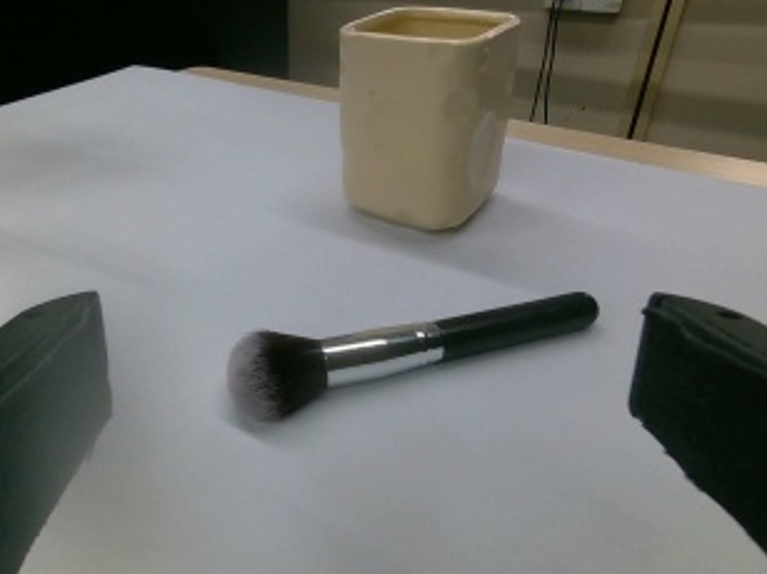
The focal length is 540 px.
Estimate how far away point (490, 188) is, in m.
0.337
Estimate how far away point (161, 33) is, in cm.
134.1
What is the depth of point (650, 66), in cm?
128.6
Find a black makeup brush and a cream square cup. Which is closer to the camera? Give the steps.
Black makeup brush: at (286, 368), depth ≈ 20.7 cm
Cream square cup: at (428, 56), depth ≈ 26.2 cm
Comparison: 20.7 < 26.2
Closer: black makeup brush
